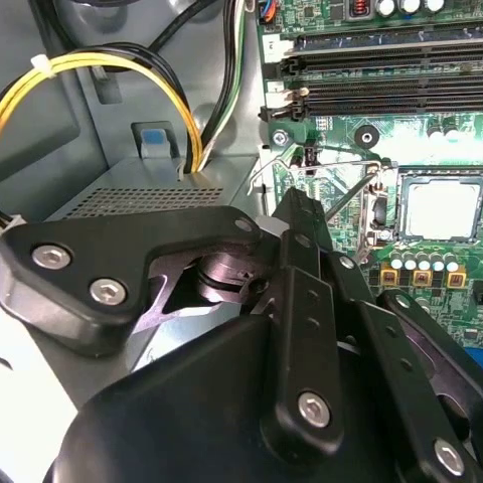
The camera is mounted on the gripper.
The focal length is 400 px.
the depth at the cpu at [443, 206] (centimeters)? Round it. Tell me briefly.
The cpu at [443, 206] has a depth from the camera of 20 centimeters.
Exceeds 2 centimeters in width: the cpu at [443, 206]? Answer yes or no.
Yes.
